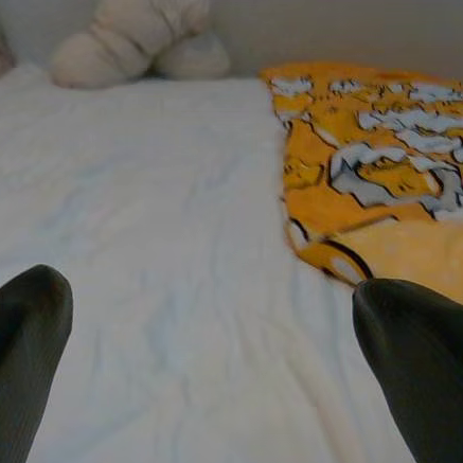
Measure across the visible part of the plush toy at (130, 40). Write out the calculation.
Physical size ≈ 39.4 cm
Opposite edges: (58, 47), (214, 34)
Apparent size = √((214 - 58)² + (47 - 34)²) = 157 px
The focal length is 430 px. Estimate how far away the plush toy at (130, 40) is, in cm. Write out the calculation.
Distance from the camera = focal length · physical size / apparent size = 430 · 39.4 / 157 = 107.9 cm
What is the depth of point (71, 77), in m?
1.02
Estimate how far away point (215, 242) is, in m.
0.43
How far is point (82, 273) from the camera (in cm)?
38.5
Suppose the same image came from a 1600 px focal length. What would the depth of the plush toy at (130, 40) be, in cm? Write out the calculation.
Distance from the camera = focal length · physical size / apparent size = 1600 · 39.4 / 157 = 401.5 cm
